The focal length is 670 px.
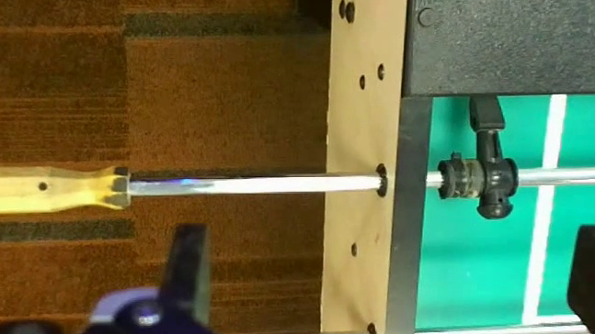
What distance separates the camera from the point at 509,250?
709 mm

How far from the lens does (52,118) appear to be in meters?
1.45

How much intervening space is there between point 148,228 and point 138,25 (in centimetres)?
46.6

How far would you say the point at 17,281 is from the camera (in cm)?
156.5

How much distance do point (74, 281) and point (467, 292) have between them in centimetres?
112.3

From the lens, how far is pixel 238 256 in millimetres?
1563

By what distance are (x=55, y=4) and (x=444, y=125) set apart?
1.04m

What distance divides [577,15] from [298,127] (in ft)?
3.30

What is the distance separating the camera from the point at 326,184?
574 mm

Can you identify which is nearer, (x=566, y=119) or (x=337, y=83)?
(x=566, y=119)

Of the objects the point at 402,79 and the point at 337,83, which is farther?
the point at 337,83

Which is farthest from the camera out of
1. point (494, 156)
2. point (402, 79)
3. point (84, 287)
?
point (84, 287)

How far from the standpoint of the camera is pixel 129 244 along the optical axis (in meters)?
1.56

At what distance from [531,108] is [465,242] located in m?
0.15

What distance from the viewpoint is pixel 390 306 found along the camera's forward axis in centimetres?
57.4

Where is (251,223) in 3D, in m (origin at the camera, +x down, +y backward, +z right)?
(0.130, -1.545, -0.107)

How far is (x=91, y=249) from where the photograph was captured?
1.56 metres

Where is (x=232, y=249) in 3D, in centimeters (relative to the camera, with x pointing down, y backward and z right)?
(19.1, -155.7, -15.2)

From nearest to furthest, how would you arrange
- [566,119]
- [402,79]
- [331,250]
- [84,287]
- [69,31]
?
[402,79] → [566,119] → [331,250] → [69,31] → [84,287]

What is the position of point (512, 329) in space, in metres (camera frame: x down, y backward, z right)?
(0.169, -0.708, 0.221)

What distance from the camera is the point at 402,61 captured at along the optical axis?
0.51 metres

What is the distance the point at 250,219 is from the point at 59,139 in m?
0.46
